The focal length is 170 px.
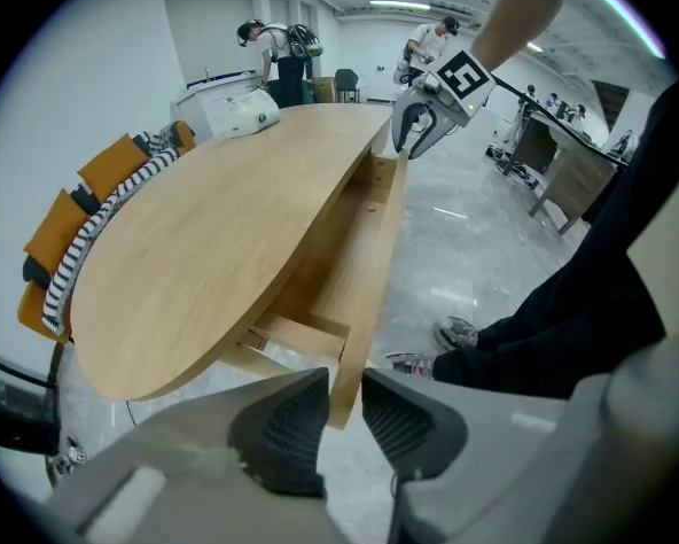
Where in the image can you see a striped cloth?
[100,219]

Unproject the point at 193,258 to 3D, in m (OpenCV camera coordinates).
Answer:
(-0.119, -0.012, 0.117)

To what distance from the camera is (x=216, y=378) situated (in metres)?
0.439

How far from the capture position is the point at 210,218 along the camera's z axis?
0.144 metres

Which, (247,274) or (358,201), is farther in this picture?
(358,201)

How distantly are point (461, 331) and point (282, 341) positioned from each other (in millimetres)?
548

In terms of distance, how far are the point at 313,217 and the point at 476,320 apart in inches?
27.24

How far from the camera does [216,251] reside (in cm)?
11.9

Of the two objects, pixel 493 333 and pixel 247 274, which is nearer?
pixel 247 274

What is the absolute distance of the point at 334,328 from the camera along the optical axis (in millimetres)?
178

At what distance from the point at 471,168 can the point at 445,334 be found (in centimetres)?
174.0

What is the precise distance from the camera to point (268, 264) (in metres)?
0.111

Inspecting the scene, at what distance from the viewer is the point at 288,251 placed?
0.382 ft

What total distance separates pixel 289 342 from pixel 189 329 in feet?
0.231

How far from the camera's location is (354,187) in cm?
33.4

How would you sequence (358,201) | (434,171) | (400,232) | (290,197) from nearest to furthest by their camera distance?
(290,197)
(358,201)
(400,232)
(434,171)

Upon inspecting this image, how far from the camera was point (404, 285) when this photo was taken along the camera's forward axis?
61.2 cm

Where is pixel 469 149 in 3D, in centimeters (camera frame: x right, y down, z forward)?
(157.2, -150.9, 157.4)
